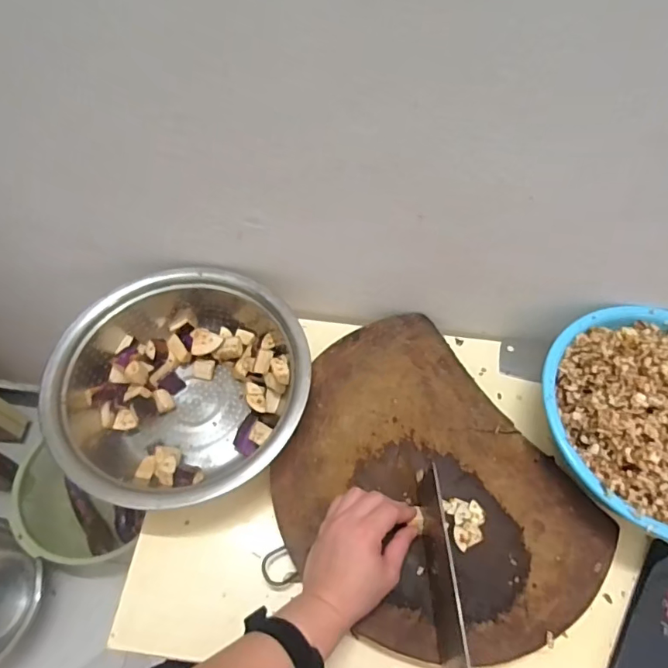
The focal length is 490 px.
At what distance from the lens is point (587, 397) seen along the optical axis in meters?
0.52

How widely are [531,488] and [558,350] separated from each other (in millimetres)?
155

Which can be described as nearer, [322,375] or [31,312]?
[322,375]

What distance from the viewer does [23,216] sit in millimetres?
1066

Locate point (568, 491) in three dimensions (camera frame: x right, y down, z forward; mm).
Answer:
(256, 173, 534)

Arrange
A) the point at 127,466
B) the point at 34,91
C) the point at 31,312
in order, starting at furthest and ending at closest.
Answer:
1. the point at 31,312
2. the point at 34,91
3. the point at 127,466

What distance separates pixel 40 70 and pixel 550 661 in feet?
4.23

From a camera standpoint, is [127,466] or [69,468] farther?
[127,466]

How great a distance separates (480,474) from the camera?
21.38 inches

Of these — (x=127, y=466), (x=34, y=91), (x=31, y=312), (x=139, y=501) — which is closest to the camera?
(x=139, y=501)

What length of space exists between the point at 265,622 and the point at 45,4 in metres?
1.29

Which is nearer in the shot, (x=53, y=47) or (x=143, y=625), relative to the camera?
(x=143, y=625)

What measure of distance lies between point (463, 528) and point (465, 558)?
0.091ft

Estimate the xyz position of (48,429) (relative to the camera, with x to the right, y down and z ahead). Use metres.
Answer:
(-0.293, 0.098, 0.501)

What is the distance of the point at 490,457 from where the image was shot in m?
0.55

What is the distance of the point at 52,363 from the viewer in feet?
1.76

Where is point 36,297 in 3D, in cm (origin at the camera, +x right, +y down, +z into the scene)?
(-68.2, -8.3, 111.9)

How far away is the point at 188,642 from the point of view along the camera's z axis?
478mm

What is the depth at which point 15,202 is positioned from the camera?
1.04 metres

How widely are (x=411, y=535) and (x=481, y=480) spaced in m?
0.11

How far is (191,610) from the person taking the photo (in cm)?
49.4

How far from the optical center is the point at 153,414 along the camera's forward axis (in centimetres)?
59.4

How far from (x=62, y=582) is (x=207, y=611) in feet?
1.92
